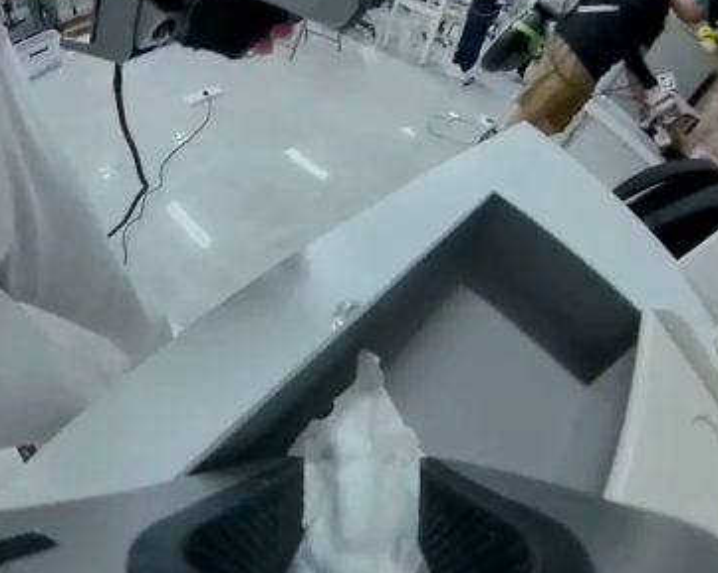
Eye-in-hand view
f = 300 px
Operator: Less than 5 cm from the camera: is that where the crumpled white tissue at pixel x=358, y=508 is? Reply YES or NO.
Robot: NO
Operator: How much more distant from the viewpoint is the point at x=258, y=135 than the point at x=348, y=264?
Robot: The gap is 117.8 cm.
Operator: Determine whether the point at x=256, y=211 is positioned at a distance of less than 300 cm from the camera. Reply YES or NO.
Robot: YES
Operator: Of the point at x=173, y=464 and the point at x=153, y=92, which is a longer way from the camera?
Robot: The point at x=153, y=92 is more distant.
Operator: Tell me the distance from the camera to the point at x=326, y=318.
Robot: 16.5 cm or so.
Operator: So how far away from us is the point at x=453, y=240 in this picture?
Robot: 16.4 cm.
Operator: How distant is the crumpled white tissue at pixel x=358, y=508 from the point at x=256, y=211?
Robot: Close to 116.0 cm.
Operator: How far are the point at x=453, y=240 and the point at x=258, y=135 from each other?
Robot: Around 150.7 cm.
